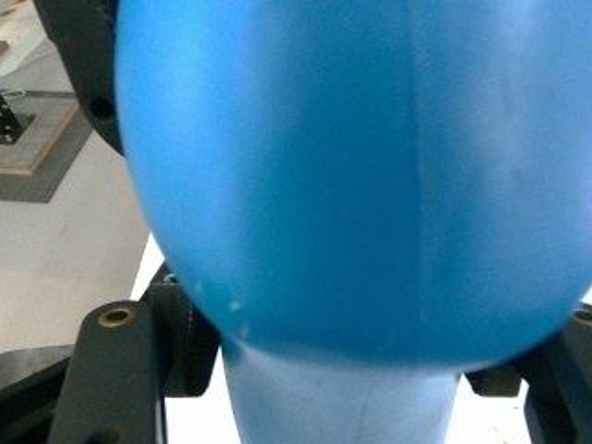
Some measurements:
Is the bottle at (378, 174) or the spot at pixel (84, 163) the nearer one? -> the bottle at (378, 174)
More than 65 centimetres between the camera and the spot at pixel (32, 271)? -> yes
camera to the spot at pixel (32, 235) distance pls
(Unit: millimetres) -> 1173 millimetres
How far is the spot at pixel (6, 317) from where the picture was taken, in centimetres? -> 101.5 centimetres
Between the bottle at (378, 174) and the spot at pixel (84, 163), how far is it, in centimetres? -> 153.6 centimetres
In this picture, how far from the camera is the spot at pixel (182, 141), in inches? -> 1.9 inches
